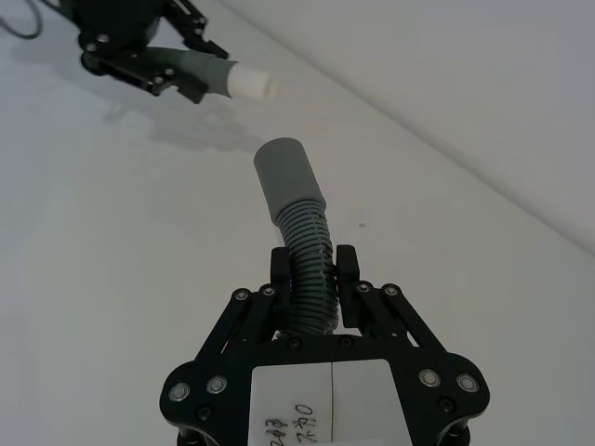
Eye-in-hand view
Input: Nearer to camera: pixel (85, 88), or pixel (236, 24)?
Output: pixel (85, 88)
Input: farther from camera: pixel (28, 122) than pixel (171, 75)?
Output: Yes.
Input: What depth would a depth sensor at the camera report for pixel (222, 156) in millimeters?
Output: I'd estimate 350 millimeters.
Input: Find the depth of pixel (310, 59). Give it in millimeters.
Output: It's about 476 millimeters away.
